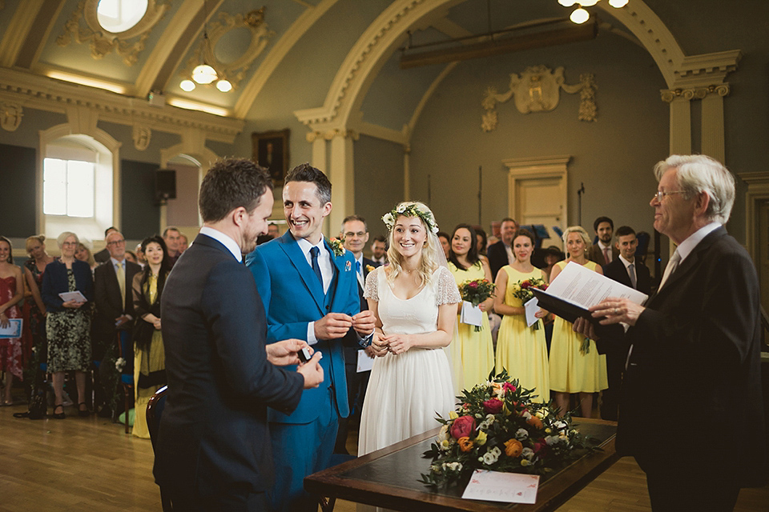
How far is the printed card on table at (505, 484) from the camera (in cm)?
202.9
